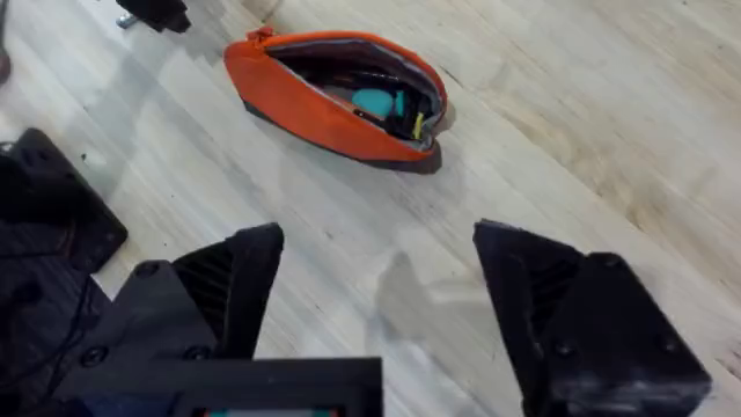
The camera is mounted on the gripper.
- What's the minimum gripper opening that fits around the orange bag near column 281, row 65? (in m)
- 0.111 metres.
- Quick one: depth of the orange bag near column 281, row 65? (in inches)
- 14.6 inches.
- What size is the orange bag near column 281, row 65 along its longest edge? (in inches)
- 8.4 inches.
